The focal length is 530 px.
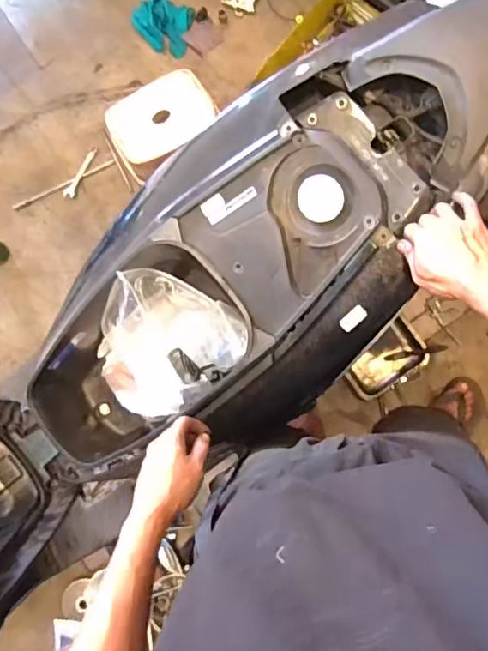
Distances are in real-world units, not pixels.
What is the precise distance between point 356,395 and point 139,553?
995 millimetres

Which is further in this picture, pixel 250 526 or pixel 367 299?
pixel 367 299

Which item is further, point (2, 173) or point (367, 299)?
point (2, 173)

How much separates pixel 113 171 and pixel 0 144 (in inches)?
13.04

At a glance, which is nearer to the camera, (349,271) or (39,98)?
(349,271)

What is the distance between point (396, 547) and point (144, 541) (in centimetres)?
29.2

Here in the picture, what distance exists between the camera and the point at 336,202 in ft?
2.075

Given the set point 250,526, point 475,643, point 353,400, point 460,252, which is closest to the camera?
point 475,643

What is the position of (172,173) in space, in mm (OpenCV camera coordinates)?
(-99, -215, 739)

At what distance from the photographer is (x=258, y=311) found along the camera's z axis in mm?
697

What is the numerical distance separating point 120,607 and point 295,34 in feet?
4.521

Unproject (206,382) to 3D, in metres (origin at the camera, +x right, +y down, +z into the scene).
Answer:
(-0.054, 0.083, 0.796)

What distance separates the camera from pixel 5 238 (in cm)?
152.9

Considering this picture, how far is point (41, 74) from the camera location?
1549 mm

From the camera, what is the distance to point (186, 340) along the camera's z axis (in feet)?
2.602

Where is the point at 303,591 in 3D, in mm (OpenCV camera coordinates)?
(35, 151, 309)

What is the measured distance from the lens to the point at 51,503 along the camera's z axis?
80.9 cm

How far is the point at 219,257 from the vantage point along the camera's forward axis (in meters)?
0.694

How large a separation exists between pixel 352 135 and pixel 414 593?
1.770ft

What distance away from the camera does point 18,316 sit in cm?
154.1

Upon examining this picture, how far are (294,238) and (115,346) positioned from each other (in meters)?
0.329

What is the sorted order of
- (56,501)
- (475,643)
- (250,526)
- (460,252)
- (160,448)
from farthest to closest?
(56,501)
(160,448)
(460,252)
(250,526)
(475,643)

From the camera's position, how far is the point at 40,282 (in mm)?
1537
